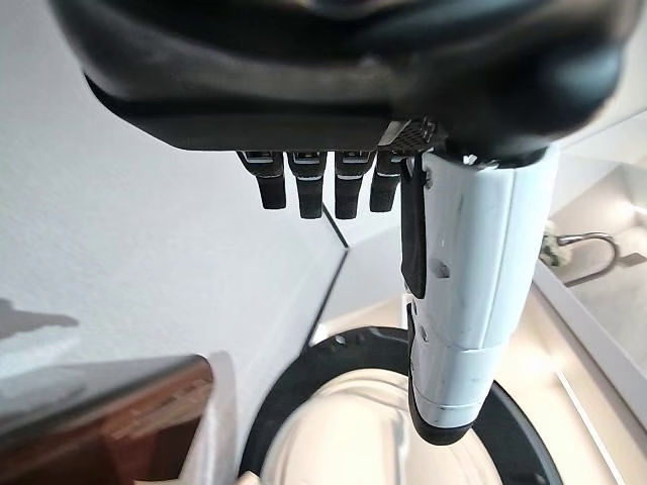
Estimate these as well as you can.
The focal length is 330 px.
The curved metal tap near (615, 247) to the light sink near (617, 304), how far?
0.179 m
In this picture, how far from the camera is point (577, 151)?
1.056 m
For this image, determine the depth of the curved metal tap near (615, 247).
0.933 m
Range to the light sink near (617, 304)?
0.854 m
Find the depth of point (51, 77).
0.602 m
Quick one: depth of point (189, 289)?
0.701 m
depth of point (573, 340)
0.478 m
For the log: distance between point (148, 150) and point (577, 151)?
1.245 m
